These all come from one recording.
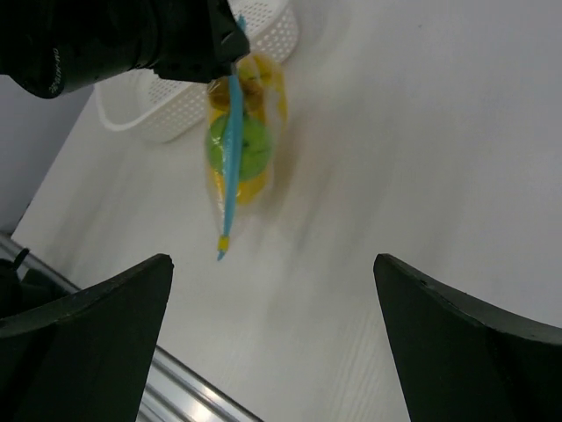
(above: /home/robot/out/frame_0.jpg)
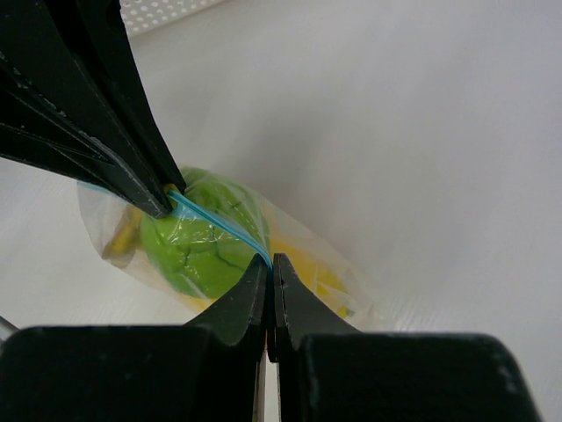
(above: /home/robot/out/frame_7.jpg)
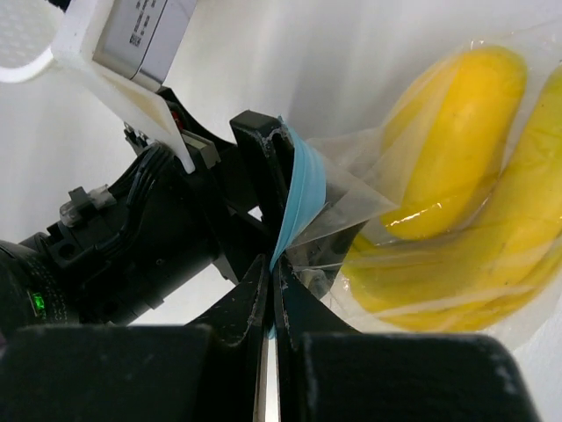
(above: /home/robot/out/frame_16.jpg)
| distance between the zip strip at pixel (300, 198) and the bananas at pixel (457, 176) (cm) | 11.4 |
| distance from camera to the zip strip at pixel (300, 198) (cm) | 13.4 |
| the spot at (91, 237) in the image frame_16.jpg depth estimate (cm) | 14.3 |
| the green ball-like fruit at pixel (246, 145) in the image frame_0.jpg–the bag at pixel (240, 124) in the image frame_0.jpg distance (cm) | 2.4 |
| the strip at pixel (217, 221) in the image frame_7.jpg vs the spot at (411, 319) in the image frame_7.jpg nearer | strip at pixel (217, 221) in the image frame_7.jpg |
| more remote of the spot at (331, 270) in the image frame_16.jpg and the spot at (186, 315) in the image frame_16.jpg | spot at (186, 315) in the image frame_16.jpg |
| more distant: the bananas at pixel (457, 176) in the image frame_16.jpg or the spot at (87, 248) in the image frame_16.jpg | bananas at pixel (457, 176) in the image frame_16.jpg |
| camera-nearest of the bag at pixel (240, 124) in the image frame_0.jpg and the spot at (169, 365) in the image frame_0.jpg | bag at pixel (240, 124) in the image frame_0.jpg |
